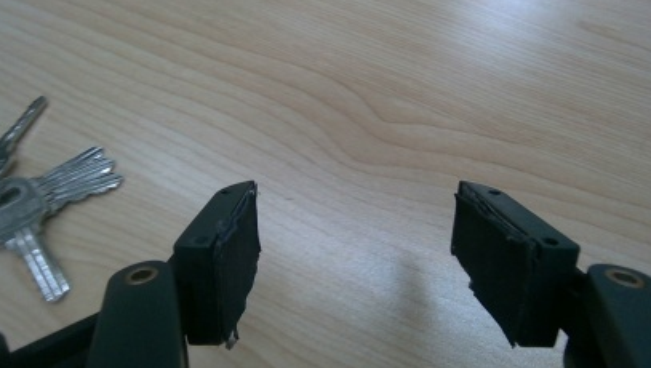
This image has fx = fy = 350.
Looking through the camera, point (107, 160) is about 15 cm away.
The depth of point (551, 178) is 15 cm.
The distance from the camera to point (349, 223) is 14 cm.
As far as I can tell, point (239, 162) is 15 cm from the camera.
Along the camera's viewing axis, point (525, 228) is 7 cm out.
Looking through the camera, point (330, 146) is about 15 cm away.
